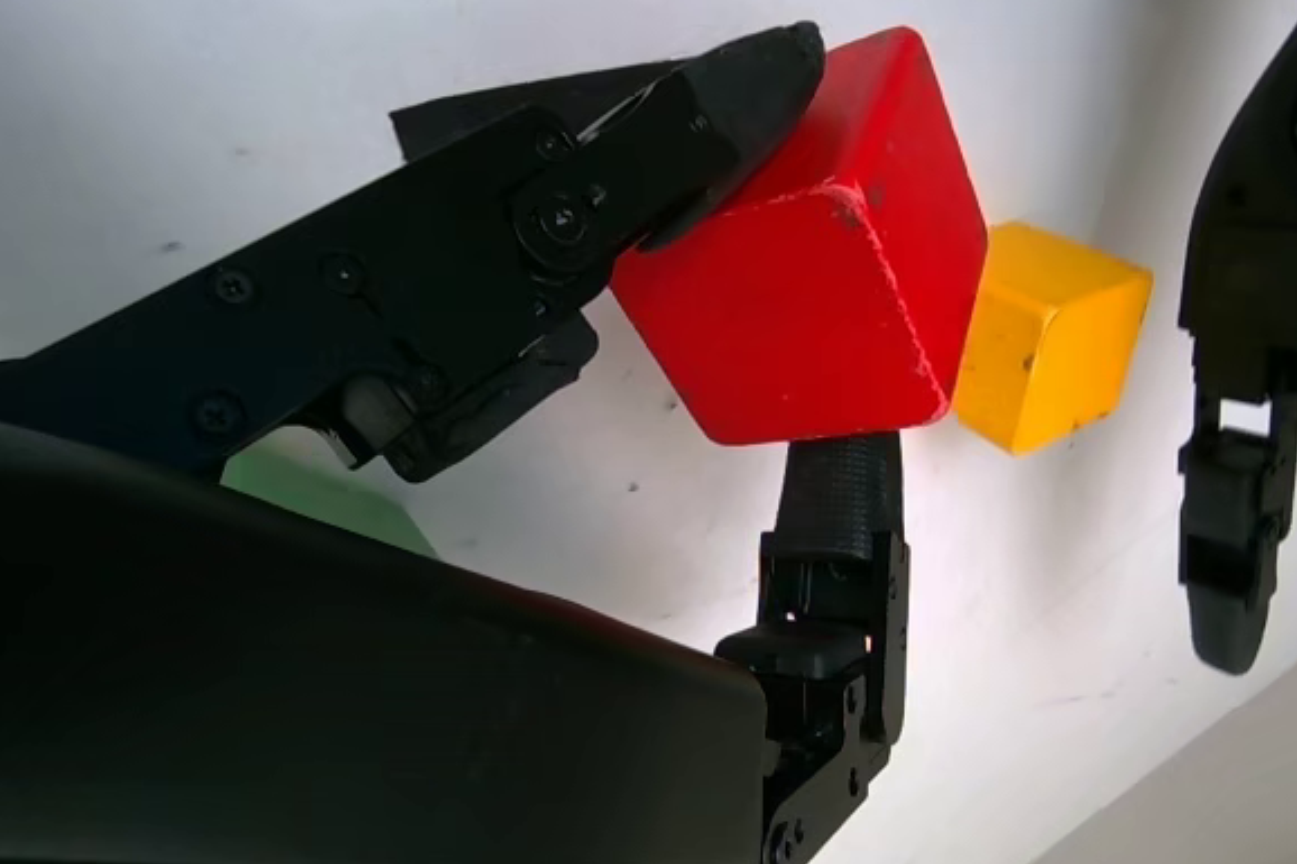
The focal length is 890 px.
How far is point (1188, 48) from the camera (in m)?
0.285
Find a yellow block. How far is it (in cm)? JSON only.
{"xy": [1046, 335], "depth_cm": 23.2}
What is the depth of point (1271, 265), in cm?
23.2
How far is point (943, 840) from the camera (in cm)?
55.0
